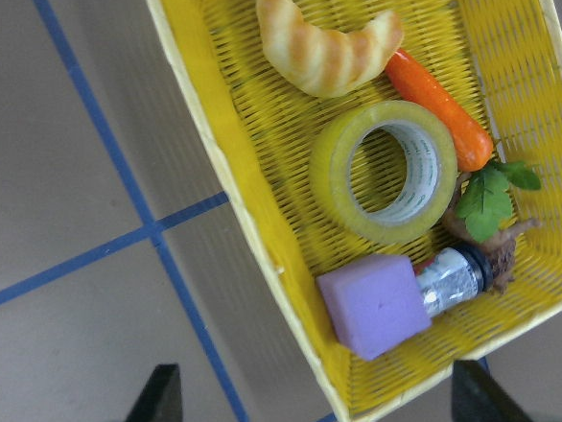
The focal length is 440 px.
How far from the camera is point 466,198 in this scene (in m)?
0.355

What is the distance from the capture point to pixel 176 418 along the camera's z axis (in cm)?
14.0

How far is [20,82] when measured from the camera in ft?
1.027

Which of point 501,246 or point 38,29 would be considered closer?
point 38,29

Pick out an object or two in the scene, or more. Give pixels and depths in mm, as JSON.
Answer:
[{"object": "yellow tray", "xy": [216, 132], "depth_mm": 258}, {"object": "small bottle", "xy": [451, 277], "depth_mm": 349}]

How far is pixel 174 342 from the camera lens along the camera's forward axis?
370 millimetres

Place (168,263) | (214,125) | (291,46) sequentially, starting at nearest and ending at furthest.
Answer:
1. (214,125)
2. (291,46)
3. (168,263)

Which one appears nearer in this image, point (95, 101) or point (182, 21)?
point (182, 21)

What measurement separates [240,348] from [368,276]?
0.137 meters

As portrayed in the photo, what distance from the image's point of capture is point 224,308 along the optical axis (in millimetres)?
375

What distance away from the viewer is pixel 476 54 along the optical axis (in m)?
0.374

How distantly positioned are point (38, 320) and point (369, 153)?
0.964 feet

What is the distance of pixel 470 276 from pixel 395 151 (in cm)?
11.8

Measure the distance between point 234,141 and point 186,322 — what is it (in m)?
0.165

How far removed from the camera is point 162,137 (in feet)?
1.117

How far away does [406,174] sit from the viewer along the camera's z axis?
1.229 ft

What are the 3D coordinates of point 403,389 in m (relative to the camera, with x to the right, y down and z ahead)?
(0.089, 0.130, 0.322)

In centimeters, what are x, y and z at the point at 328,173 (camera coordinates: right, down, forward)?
(3.3, -2.7, 31.1)
